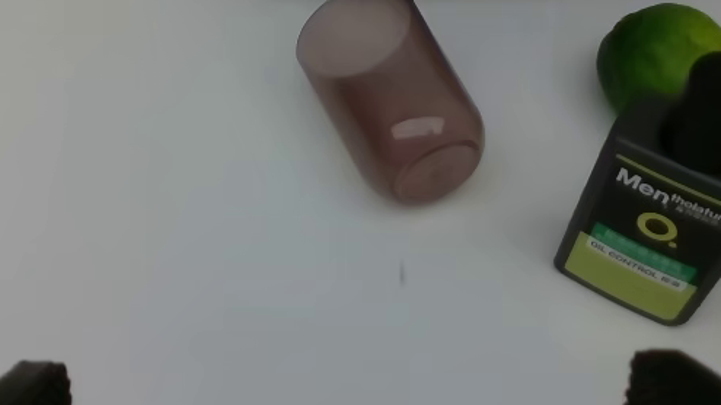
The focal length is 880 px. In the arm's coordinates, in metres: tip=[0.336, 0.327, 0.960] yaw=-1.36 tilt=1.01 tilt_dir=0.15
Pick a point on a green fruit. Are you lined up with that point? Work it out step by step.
Green fruit: pixel (659, 54)
Going straight down, the gripper lands: below the image
Error right in the image ≈ 0.184 m
Error up in the image ≈ 0.249 m
Image right, in the arm's axes = (cos(yaw), sin(yaw)) = (cos(-1.36), sin(-1.36)) = (0.209, -0.978)
Image up, in the arm's axes = (-sin(yaw), cos(yaw)) = (0.978, 0.209)
Move = error right × image right + error up × image up = 0.184 × (0.209, -0.978) + 0.249 × (0.978, 0.209) = (0.282, -0.128) m
Goal = tip + move = (0.336, 0.327) + (0.282, -0.128) = (0.618, 0.199) m
Distance to move = √(0.282² + (-0.128)²) = 0.310 m
Lined up (within 0.02 m)? 0.310 ≥ 0.02, so no
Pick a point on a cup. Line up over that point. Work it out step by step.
Cup: pixel (392, 91)
Going straight down, the gripper lands: below the image
Error right in the image ≈ 0.048 m
Error up in the image ≈ 0.216 m
Image right, in the arm's axes = (cos(yaw), sin(yaw)) = (cos(-1.36), sin(-1.36)) = (0.209, -0.978)
Image up, in the arm's axes = (-sin(yaw), cos(yaw)) = (0.978, 0.209)
Move = error right × image right + error up × image up = 0.048 × (0.209, -0.978) + 0.216 × (0.978, 0.209) = (0.221, -0.002) m
Goal = tip + move = (0.336, 0.327) + (0.221, -0.002) = (0.557, 0.325) m
Distance to move = √(0.221² + (-0.002)²) = 0.221 m
Lined up already (within 0.02 m)? 0.221 ≥ 0.02, so no
